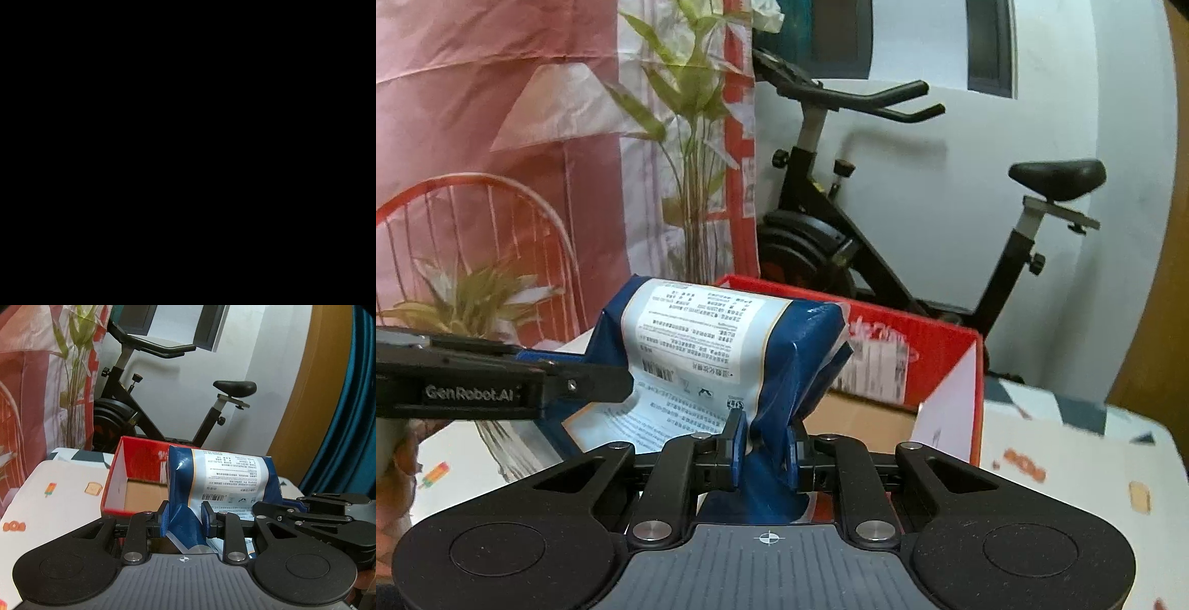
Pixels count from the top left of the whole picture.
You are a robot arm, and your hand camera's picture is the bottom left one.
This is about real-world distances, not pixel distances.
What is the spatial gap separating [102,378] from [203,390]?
671 mm

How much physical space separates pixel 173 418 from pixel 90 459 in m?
0.811

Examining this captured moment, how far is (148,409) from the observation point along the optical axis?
1.149 m

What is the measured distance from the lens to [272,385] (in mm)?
820

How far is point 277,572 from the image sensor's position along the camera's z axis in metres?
0.046

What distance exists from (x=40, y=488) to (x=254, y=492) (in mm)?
449

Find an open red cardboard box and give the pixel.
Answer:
(122, 469)

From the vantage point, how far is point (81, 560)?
5.1 centimetres

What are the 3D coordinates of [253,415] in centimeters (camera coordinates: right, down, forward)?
(42.1, -29.0, 98.9)

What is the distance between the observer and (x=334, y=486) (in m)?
0.726

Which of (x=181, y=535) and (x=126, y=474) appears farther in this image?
(x=126, y=474)

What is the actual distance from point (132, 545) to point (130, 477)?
38.4 centimetres

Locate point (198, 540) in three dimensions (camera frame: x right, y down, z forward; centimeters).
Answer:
(1.1, 6.5, 13.6)

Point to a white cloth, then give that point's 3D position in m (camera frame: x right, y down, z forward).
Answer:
(59, 492), at (-0.296, 0.071, 0.333)

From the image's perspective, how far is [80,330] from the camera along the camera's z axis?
0.369m

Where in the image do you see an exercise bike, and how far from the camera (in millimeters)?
(147, 419), 922 millimeters

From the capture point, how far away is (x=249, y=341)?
0.966 meters

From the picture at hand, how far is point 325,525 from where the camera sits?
10.4 cm

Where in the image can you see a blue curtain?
(353, 422)

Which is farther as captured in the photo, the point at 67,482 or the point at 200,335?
the point at 200,335

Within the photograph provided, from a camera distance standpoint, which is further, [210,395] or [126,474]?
[210,395]
